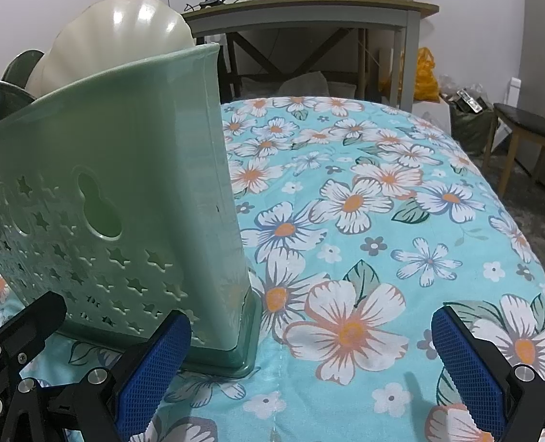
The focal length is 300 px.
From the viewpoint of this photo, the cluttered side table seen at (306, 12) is 534 mm away.
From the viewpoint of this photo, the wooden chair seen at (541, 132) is 774 mm away.
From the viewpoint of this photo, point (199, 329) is 121 mm away.
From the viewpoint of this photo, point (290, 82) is 1169 mm away.
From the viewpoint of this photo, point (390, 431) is 98 mm away.
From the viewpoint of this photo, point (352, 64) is 1405 mm away.
